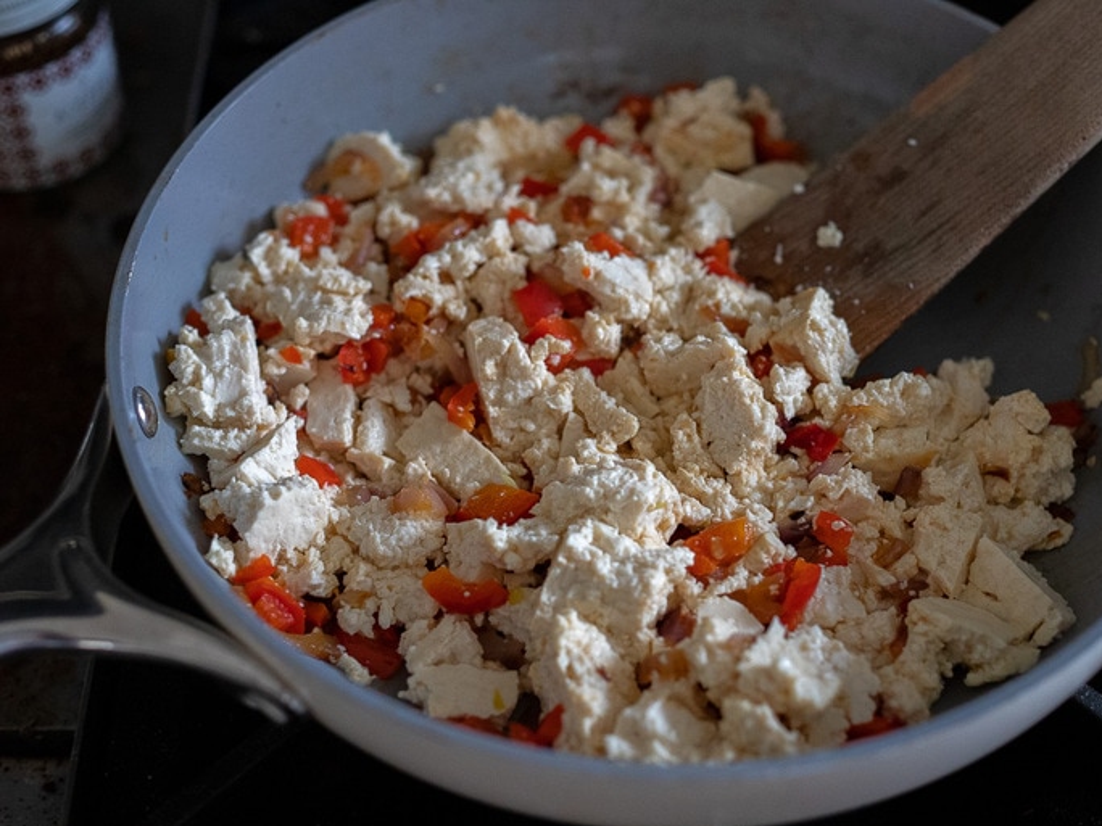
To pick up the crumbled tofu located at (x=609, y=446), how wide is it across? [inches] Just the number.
8.6
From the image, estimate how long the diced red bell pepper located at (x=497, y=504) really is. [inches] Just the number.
0.8
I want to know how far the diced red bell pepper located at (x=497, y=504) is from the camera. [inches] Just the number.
16.5
